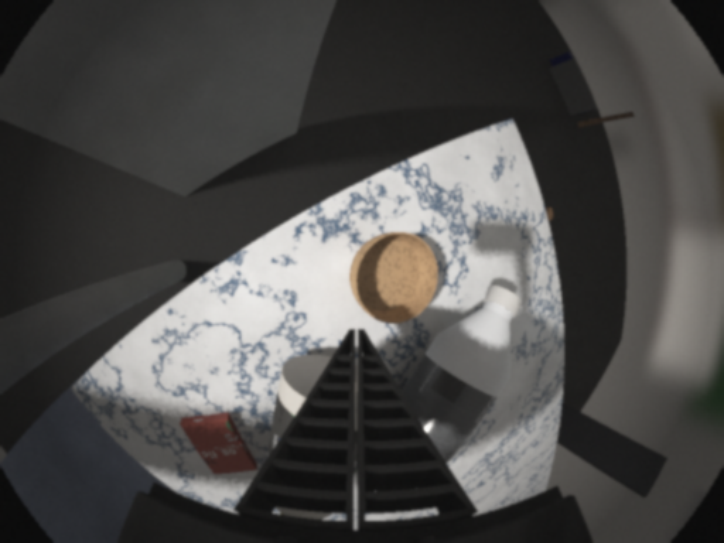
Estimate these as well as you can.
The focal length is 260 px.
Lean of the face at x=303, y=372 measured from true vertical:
0°
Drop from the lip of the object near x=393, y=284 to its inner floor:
1.9 cm
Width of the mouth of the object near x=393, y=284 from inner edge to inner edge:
5.8 cm
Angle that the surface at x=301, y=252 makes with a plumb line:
90°
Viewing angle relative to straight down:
20°
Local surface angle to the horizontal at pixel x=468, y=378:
42°
